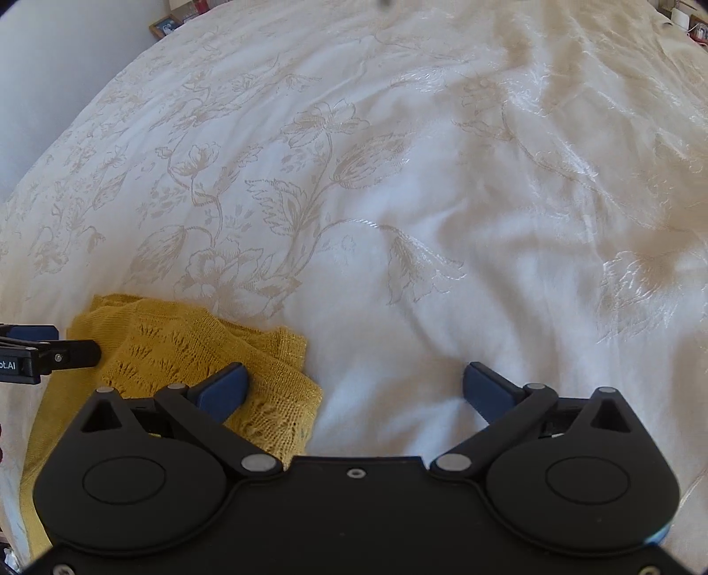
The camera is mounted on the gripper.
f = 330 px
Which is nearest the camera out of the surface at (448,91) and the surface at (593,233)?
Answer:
the surface at (593,233)
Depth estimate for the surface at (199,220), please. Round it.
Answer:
22 centimetres
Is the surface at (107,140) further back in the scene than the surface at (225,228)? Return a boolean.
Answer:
true
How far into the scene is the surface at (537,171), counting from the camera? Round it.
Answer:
17 centimetres
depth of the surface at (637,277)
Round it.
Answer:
13 centimetres
